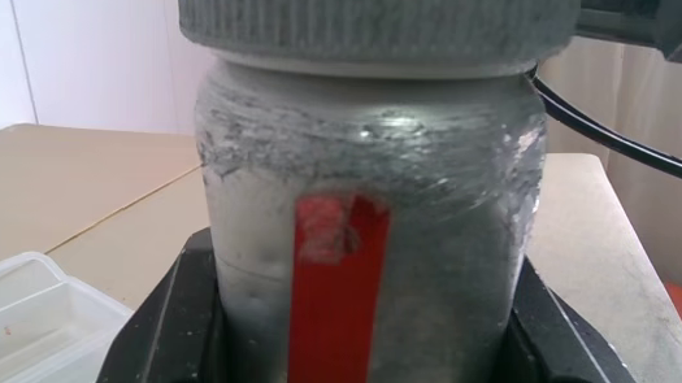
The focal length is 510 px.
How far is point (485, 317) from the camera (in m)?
0.062
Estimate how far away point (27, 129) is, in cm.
80.8
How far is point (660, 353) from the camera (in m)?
0.249
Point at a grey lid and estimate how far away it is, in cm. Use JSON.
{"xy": [481, 27], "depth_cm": 5.2}
